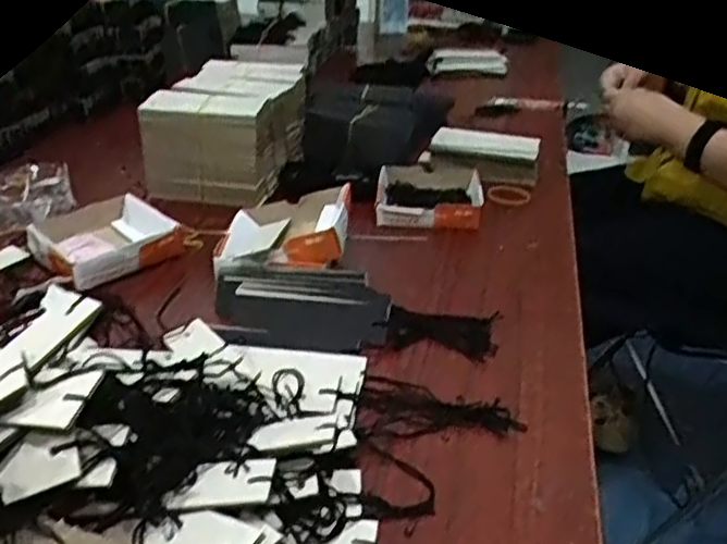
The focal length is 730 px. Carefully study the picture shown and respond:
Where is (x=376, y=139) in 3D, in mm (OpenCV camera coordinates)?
(16, -166, 913)

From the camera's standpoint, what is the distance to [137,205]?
766mm

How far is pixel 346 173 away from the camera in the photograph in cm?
87.2

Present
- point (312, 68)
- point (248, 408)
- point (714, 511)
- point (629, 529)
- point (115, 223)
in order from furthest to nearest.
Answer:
point (312, 68) > point (629, 529) > point (714, 511) > point (115, 223) > point (248, 408)

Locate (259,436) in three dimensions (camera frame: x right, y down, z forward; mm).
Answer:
(-59, 93, 411)

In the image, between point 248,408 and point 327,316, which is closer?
point 248,408

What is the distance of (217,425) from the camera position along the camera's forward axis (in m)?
0.407

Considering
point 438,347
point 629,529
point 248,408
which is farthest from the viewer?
point 629,529

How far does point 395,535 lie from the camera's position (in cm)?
41.4

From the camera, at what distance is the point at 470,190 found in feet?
2.997

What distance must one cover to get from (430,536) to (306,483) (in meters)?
0.083

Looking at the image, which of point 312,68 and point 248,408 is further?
point 312,68

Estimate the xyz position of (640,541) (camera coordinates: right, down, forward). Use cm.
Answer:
(49.6, 48.3, 130.3)

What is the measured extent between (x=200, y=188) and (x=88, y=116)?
0.376 m

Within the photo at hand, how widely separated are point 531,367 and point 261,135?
0.444m

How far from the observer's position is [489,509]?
44.3 centimetres

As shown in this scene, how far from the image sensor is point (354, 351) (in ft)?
1.900

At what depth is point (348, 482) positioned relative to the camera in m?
0.438

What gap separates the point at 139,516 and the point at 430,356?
0.920ft

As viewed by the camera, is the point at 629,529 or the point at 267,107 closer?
the point at 267,107

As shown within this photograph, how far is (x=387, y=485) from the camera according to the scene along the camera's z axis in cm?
45.4

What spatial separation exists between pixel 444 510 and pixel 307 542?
0.304 ft

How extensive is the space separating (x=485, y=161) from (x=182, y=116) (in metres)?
0.441
